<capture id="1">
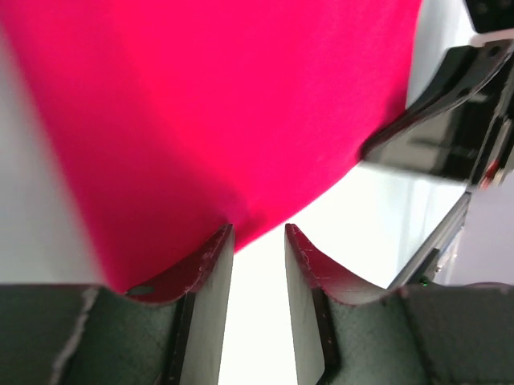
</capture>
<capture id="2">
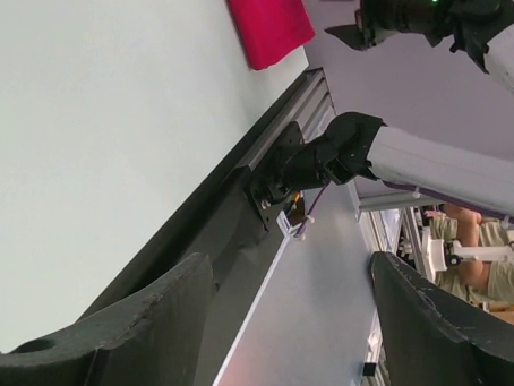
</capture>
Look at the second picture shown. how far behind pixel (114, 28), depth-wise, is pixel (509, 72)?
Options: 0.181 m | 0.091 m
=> 0.091 m
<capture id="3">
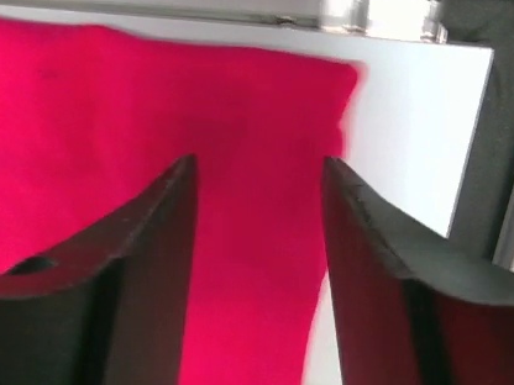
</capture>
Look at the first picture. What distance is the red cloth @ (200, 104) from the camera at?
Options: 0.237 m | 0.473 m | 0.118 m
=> 0.118 m
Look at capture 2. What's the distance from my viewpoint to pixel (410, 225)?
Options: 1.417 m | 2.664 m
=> 1.417 m
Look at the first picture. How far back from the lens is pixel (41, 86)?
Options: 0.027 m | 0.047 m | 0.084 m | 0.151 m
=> 0.084 m
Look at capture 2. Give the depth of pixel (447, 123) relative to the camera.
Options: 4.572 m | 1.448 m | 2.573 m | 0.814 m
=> 0.814 m
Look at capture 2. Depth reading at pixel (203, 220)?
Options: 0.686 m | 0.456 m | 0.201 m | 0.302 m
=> 0.456 m
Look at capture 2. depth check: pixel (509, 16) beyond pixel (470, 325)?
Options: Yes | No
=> Yes
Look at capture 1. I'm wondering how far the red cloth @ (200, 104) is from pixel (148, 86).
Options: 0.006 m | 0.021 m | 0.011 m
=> 0.021 m
